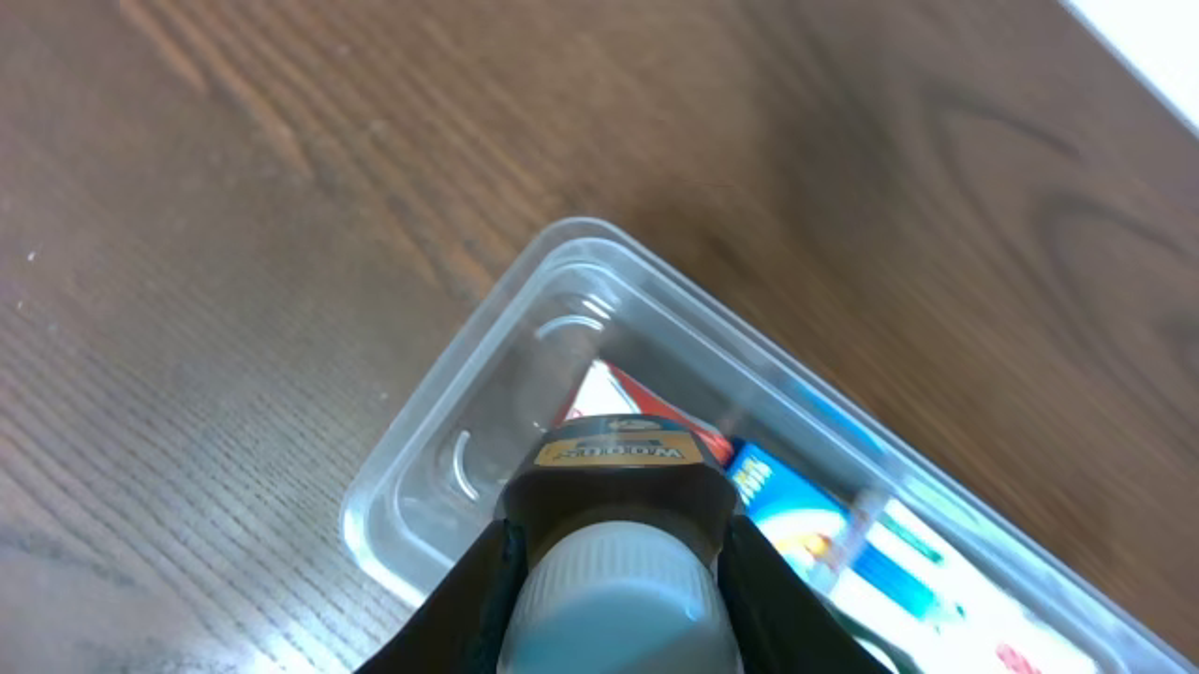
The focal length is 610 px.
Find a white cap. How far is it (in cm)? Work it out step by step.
Location: (619, 611)
Endpoints: (519, 597), (718, 597)
Size in pixels = 718 - 519 = 199 px
Real size ≈ 2.5 cm
Depth = focal length * real size / size in pixels = 610 * 2.5 / 199 = 7.7 cm
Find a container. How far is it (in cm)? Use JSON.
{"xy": [589, 300], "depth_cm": 29.4}
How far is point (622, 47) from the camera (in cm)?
30.3
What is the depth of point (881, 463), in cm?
31.4
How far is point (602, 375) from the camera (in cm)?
25.6
